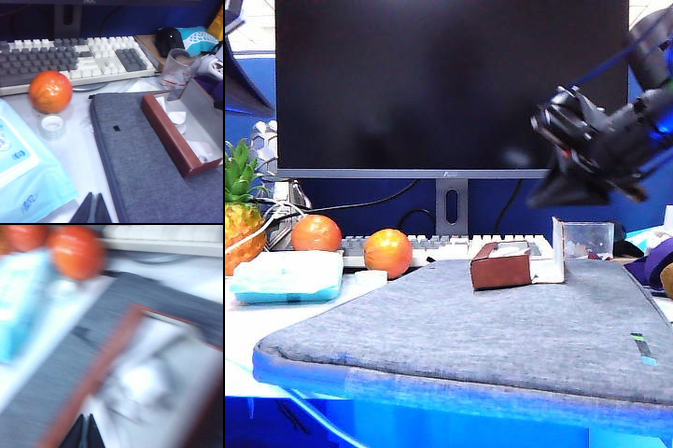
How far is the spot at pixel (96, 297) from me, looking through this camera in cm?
26.9 cm

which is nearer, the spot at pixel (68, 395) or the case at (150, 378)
The case at (150, 378)

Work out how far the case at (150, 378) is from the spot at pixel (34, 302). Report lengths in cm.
24.7 cm

